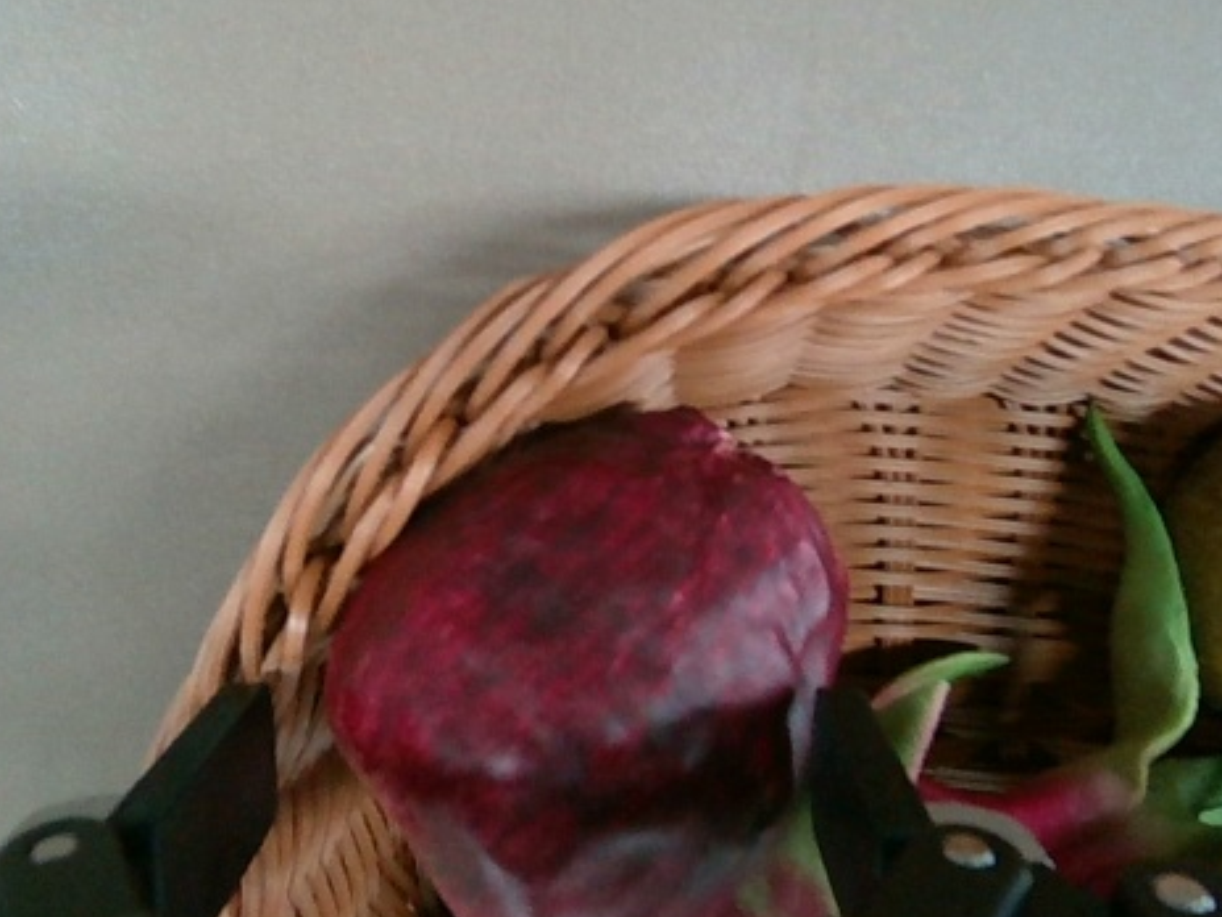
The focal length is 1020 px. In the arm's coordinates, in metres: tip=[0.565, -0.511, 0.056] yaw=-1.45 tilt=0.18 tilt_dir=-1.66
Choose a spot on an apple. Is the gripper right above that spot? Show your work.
Apple: at (585, 681)
Going straight down, the gripper lands at: (542, 755)
Gap right in the image ≈ 0.003 m
Gap up in the image ≈ 0.026 m
Image right, in the arm's axes = (cos(yaw), sin(yaw)) = (cos(-1.45), sin(-1.45)) = (0.121, -0.993)
Image up, in the arm's axes = (-sin(yaw), cos(yaw)) = (0.993, 0.121)
Move = gap right * image right + gap up * image up = 0.003 * (0.121, -0.993) + 0.026 * (0.993, 0.121) = (0.026, 0.000) m
Target = tip + move = (0.565, -0.511) + (0.026, 0.000) = (0.591, -0.511) m
Length of the move = sqrt(0.026^2 + 0.000^2) = 0.026 m
Lined up (within 0.02 m)? 0.026 >= 0.02, so no
